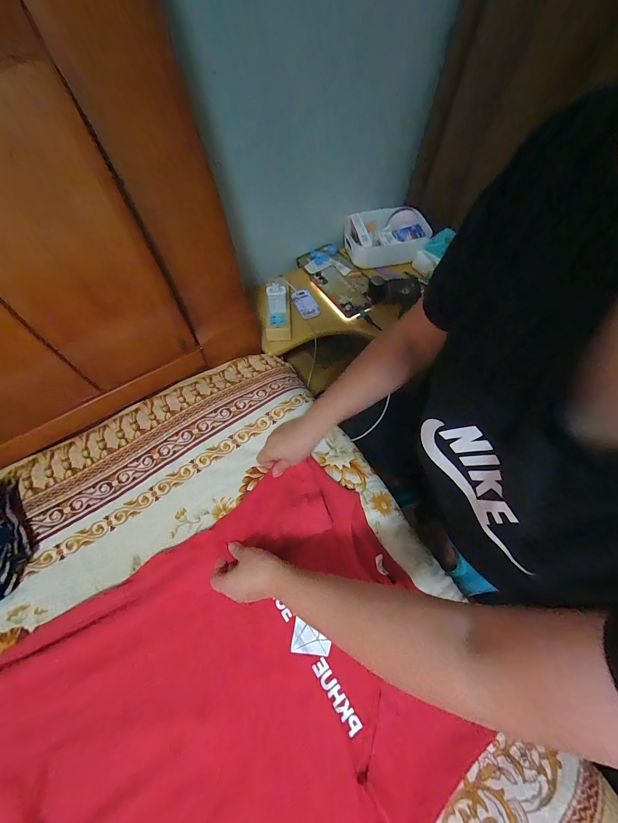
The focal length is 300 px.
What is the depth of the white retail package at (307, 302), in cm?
69.9
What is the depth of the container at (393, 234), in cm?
76.8
